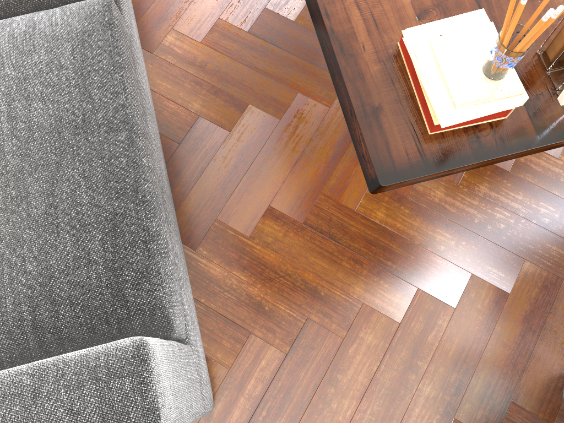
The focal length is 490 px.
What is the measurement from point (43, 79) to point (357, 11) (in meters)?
0.93

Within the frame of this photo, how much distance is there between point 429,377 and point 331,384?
31 cm

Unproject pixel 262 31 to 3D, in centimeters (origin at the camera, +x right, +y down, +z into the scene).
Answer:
(-8, -75, 192)

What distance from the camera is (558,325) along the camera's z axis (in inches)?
62.1

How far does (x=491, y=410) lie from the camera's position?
1.50 m

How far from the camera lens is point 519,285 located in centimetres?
162

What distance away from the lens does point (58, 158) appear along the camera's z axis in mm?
1341

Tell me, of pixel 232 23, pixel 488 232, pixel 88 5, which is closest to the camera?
pixel 88 5

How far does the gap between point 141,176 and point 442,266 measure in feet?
3.31

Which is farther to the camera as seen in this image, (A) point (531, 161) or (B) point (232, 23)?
(B) point (232, 23)

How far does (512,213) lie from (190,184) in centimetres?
113

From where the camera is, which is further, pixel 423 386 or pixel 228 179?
pixel 228 179

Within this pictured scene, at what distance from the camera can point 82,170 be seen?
1.33 meters

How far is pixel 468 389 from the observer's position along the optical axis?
1524mm

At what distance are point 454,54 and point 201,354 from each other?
1070 mm

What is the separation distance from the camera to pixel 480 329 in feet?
5.17

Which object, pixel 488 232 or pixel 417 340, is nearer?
pixel 417 340

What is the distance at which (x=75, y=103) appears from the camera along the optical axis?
1.40m

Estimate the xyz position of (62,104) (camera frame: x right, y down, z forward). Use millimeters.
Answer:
(-625, -336, 1391)

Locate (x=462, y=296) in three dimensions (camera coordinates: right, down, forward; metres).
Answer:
(0.60, 0.24, 1.61)

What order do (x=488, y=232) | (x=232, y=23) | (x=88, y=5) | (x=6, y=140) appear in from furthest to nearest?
(x=232, y=23) → (x=488, y=232) → (x=88, y=5) → (x=6, y=140)

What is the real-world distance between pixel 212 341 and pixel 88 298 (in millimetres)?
471

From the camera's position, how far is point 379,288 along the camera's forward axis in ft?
5.31
